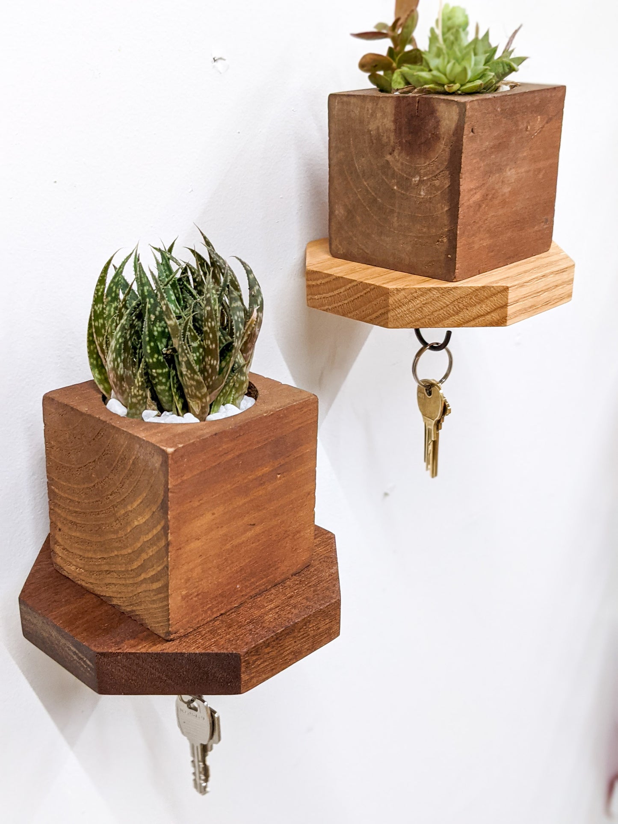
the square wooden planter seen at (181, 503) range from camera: 55.7 cm.
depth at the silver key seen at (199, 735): 67.1 cm.
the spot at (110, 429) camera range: 57.0 cm.
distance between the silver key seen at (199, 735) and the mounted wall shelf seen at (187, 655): 11.8 cm.
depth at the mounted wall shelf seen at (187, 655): 57.1 cm.
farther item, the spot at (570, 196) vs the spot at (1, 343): The spot at (570, 196).
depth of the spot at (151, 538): 56.7 cm.
